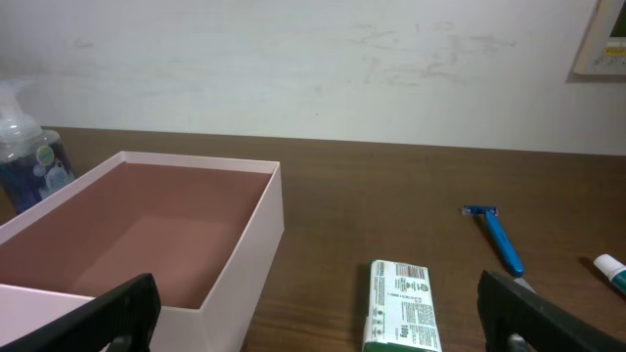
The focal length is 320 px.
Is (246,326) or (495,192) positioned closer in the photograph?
(246,326)

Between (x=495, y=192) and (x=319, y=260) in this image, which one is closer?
(x=319, y=260)

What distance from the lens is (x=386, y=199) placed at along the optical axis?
0.448 metres

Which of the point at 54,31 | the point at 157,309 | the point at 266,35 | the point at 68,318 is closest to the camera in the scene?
the point at 68,318

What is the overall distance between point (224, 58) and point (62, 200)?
0.386 metres

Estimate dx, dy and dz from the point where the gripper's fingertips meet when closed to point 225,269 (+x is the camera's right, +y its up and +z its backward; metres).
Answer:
(-0.057, -0.029, -0.118)

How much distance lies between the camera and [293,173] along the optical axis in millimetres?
517

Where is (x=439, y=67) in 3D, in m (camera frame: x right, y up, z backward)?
(0.226, 0.187, -0.551)

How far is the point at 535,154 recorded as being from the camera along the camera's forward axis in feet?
1.900

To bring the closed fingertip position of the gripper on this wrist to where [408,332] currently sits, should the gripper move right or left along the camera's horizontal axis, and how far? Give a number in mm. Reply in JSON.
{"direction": "right", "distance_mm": 75}

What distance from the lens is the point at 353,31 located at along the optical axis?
542 millimetres

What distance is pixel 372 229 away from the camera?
393 mm

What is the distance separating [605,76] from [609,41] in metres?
0.063

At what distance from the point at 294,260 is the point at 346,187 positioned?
0.557 ft

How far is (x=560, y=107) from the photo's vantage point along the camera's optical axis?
55.1cm

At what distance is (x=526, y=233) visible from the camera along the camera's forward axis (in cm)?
38.4

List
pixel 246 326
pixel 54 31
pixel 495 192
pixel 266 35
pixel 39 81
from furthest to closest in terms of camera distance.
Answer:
pixel 39 81
pixel 54 31
pixel 266 35
pixel 495 192
pixel 246 326

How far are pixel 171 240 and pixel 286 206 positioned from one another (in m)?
0.148

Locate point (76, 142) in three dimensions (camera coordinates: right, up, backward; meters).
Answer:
(-0.469, 0.066, -0.632)

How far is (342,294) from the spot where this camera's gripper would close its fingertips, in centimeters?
22.8

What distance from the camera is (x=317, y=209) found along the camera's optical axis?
0.429 meters

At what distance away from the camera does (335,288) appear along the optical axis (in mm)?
311

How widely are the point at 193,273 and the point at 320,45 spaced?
42.6 cm

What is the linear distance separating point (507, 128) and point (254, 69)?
18.91 inches

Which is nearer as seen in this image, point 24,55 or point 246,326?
point 246,326

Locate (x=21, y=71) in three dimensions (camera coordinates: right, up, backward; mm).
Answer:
(-603, 215, -656)

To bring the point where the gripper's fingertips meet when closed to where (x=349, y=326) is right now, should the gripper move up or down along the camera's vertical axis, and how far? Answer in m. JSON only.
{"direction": "down", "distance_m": 0.097}
